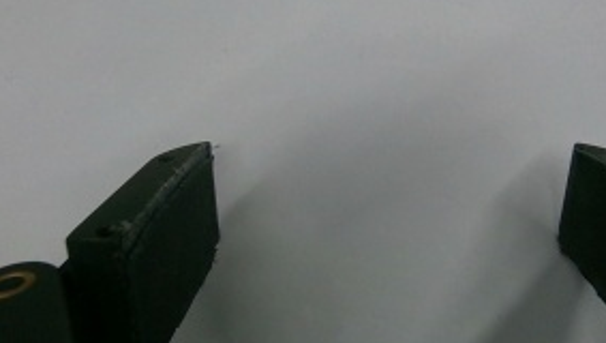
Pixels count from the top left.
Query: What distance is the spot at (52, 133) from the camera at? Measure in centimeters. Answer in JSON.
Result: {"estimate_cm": 13.0}
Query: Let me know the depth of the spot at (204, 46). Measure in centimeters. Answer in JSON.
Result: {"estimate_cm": 13.7}
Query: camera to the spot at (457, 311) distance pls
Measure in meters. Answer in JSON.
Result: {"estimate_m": 0.102}
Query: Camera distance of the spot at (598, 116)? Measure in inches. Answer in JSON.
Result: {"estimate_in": 4.6}
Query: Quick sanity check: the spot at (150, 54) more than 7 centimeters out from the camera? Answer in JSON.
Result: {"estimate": true}
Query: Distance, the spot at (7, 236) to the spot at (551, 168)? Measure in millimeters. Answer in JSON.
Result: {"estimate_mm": 118}
